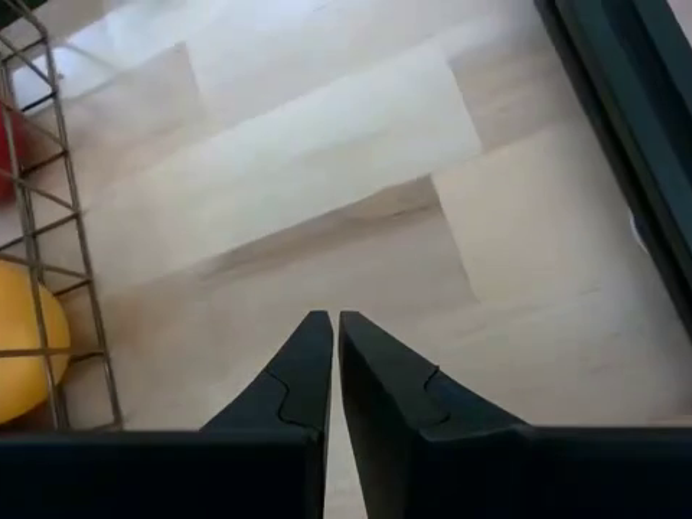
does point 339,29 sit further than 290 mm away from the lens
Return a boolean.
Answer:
False
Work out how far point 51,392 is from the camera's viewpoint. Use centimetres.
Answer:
14.7 cm.
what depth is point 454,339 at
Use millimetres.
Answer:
141 mm.
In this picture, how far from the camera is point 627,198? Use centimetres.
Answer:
13.2 cm.
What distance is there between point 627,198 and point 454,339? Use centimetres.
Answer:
5.9 cm.
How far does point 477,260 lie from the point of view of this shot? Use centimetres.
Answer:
14.2 cm.
